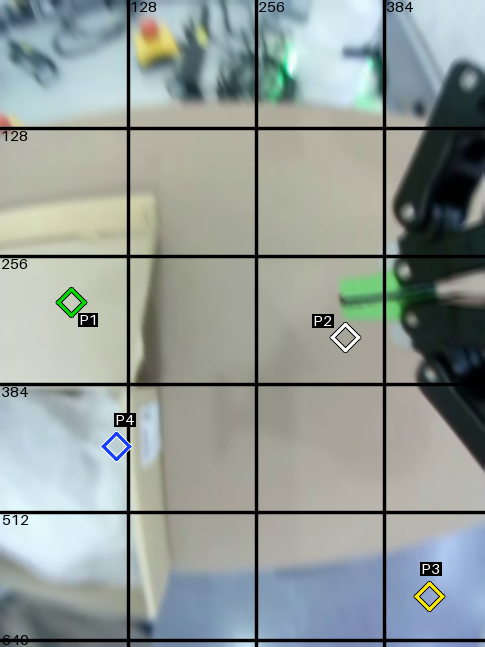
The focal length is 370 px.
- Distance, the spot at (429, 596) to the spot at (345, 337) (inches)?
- 64.7 inches
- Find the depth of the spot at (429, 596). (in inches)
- 46.9 inches
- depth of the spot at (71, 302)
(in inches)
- 12.5 inches
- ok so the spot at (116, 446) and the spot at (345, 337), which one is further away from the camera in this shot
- The spot at (345, 337)
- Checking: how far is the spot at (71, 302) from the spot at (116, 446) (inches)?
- 5.5 inches
